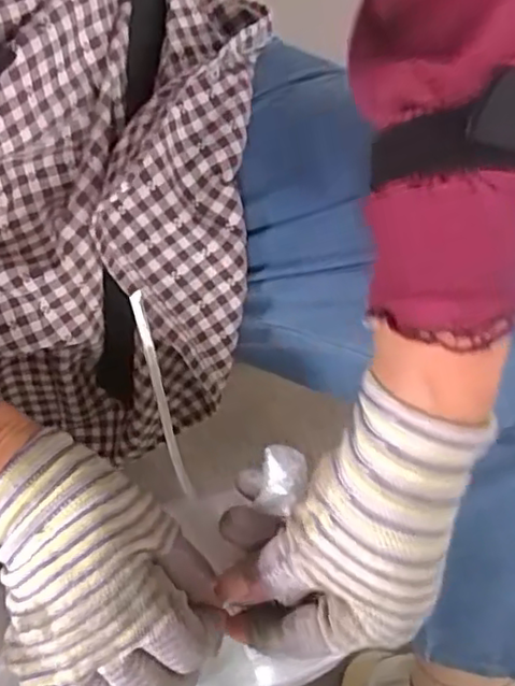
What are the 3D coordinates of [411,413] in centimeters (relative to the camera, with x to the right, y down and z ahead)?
(5.4, 2.6, 25.7)

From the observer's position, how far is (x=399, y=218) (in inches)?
10.60

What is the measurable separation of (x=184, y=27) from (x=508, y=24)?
182mm

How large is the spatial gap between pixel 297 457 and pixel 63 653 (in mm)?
133

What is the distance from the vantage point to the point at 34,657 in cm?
27.7

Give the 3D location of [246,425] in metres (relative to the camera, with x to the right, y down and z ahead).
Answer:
(-0.013, 0.092, 0.774)

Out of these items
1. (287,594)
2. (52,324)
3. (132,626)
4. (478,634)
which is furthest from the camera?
(478,634)

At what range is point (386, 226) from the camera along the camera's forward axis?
27.7 cm

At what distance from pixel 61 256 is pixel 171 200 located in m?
0.059

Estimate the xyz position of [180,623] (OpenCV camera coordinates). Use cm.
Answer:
(-3.1, 11.3, 27.1)

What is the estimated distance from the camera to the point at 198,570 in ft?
1.006

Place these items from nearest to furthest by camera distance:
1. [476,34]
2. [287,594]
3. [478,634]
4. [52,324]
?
[476,34] < [287,594] < [52,324] < [478,634]

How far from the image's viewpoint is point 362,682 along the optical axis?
65.0 cm

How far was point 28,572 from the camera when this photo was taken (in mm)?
279

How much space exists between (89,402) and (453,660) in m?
0.360

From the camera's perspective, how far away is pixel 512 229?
9.98 inches

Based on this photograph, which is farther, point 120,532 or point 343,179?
point 343,179

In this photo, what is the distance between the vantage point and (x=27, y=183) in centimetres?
34.9

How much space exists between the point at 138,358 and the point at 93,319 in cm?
3.8

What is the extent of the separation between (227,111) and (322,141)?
5.0 centimetres

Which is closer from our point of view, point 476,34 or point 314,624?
point 476,34

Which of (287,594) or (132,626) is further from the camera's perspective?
(287,594)

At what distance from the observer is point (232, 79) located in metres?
0.367
